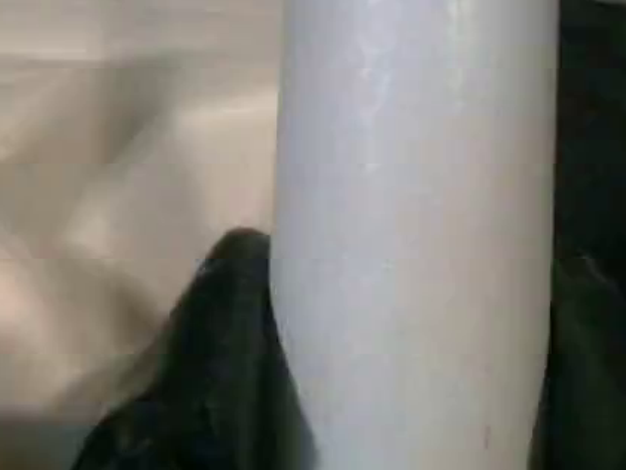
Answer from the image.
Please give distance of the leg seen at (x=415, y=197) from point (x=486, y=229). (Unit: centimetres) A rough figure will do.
1 centimetre

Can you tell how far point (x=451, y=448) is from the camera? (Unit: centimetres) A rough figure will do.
7 centimetres

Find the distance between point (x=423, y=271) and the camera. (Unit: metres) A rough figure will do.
0.07 metres

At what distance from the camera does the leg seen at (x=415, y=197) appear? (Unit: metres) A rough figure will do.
0.07 metres

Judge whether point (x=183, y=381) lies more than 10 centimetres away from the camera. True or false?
false

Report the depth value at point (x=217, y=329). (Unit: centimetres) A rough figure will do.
7 centimetres

